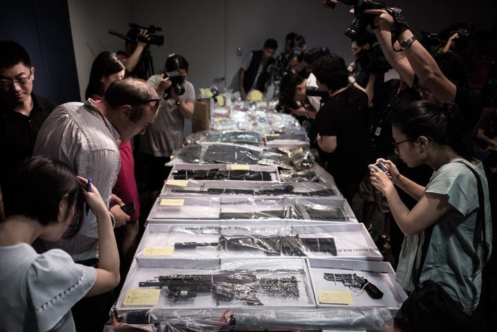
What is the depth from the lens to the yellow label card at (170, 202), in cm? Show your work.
Edge pixels: (159, 202), (184, 202)
True size across the line of sight ≈ 13.8 cm
Apparent size = 184 − 159 = 25 px
Focal length ≈ 330 px
Distance = focal length × true size ÷ apparent size = 330 × 13.8 ÷ 25 = 182.2 cm
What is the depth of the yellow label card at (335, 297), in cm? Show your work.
Edge pixels: (317, 297), (353, 298)
True size across the line of sight ≈ 13.6 cm
Apparent size = √((353 − 317)² + (298 − 297)²) = 36 px
Distance = focal length × true size ÷ apparent size = 330 × 13.6 ÷ 36 = 124.7 cm
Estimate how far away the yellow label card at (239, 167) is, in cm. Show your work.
Edge pixels: (230, 166), (249, 167)
True size across the line of sight ≈ 13.9 cm
Apparent size = √((249 − 230)² + (167 − 166)²) = 19 px
Distance = focal length × true size ÷ apparent size = 330 × 13.9 ÷ 19 = 241.4 cm
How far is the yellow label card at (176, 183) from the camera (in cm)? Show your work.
Edge pixels: (165, 182), (188, 183)
True size across the line of sight ≈ 14.5 cm
Apparent size = √((188 − 165)² + (183 − 182)²) = 23 px
Distance = focal length × true size ÷ apparent size = 330 × 14.5 ÷ 23 = 208.0 cm
